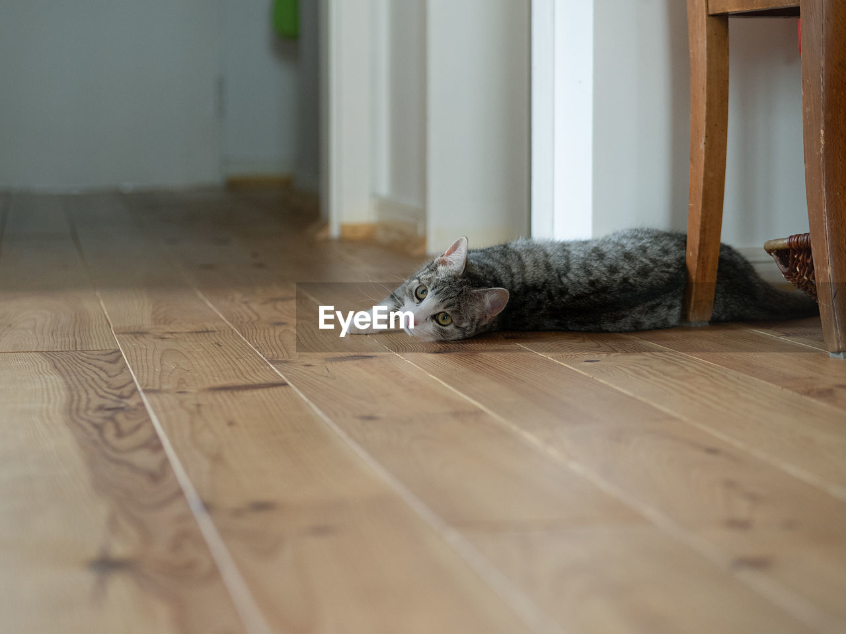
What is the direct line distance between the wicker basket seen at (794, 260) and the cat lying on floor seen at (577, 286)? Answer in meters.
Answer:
0.27
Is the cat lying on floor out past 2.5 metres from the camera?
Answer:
no
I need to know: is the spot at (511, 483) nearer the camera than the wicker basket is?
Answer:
yes
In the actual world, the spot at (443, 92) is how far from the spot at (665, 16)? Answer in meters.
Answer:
0.60
